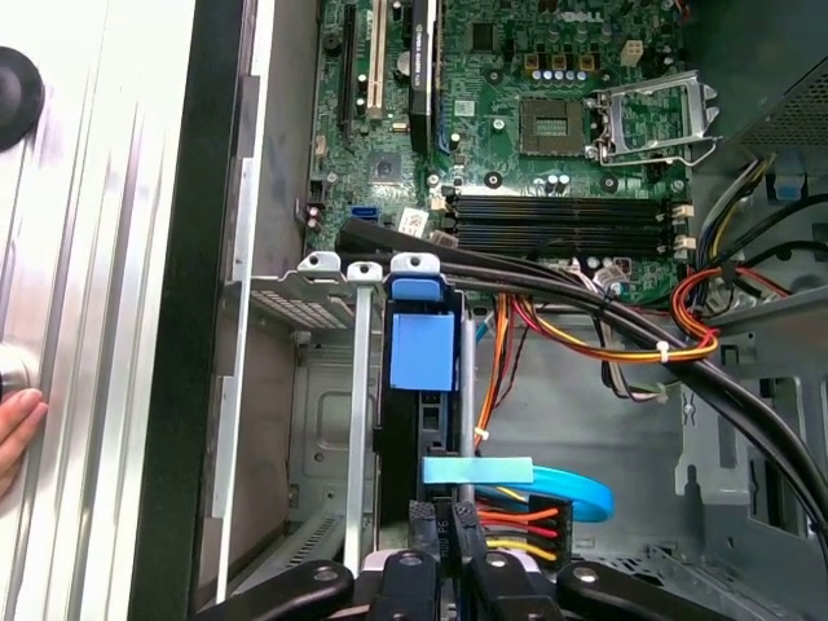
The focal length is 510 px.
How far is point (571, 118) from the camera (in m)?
0.34
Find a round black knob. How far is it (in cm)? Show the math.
Location: (21, 83)
Opposite edges: (22, 54), (22, 137)
Apparent size = 137 − 54 = 83 px
True size ≈ 6.3 cm
Distance = focal length × true size / apparent size = 510 × 6.3 / 83 = 38.7 cm
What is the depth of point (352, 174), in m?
0.34
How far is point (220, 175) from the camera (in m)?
0.17
